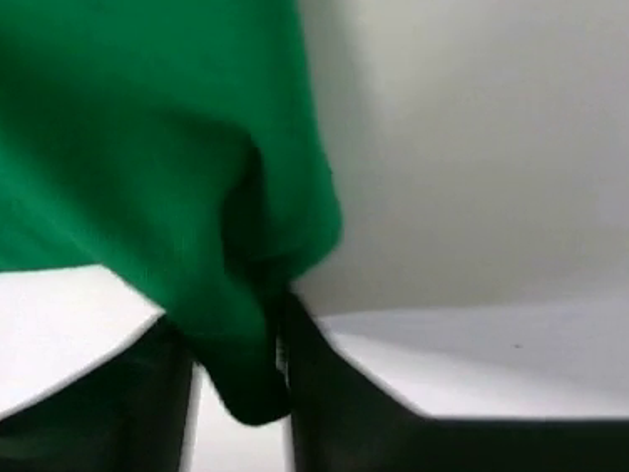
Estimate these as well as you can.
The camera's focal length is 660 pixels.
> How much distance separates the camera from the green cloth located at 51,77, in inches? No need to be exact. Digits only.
5
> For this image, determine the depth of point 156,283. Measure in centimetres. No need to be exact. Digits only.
13
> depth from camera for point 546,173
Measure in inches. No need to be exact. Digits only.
4
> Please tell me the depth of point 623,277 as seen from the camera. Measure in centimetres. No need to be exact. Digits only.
12
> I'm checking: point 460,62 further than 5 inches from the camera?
No
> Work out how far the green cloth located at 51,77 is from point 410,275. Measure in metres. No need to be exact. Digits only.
0.08
